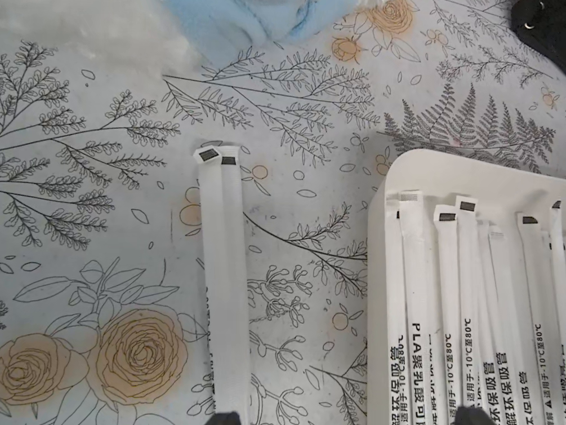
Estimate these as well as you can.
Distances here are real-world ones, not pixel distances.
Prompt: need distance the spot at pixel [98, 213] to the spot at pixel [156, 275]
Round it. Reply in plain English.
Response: About 4cm, straight-line.

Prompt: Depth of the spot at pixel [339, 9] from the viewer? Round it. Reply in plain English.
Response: I'd say 21cm.

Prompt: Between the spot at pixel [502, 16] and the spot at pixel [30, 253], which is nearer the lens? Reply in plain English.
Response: the spot at pixel [30, 253]

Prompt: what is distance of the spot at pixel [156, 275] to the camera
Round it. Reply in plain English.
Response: About 19cm.

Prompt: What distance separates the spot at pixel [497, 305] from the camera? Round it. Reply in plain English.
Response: About 22cm.

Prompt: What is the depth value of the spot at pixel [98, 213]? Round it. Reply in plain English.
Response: Its depth is about 20cm.

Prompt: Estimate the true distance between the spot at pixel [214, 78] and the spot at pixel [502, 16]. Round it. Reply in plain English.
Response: About 25cm, straight-line.

